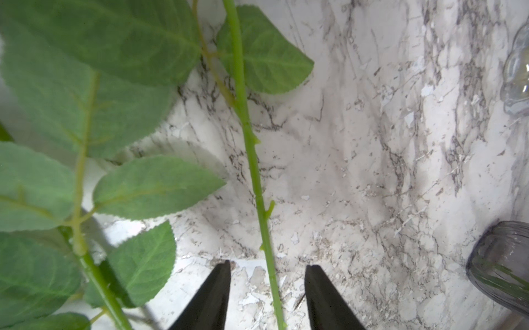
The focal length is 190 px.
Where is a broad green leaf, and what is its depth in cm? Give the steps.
Position in the image: (155, 186)
Opposite edges: (152, 156), (162, 215)
Span in pixels = √((162 - 152)² + (215 - 156)²) = 60 px
Actual span ≈ 2.9 cm
Depth = focal length · actual span / span in pixels = 190 · 2.9 / 60 = 9.2 cm
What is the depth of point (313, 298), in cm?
8.1
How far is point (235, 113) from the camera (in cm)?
9.6
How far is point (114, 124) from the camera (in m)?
0.072
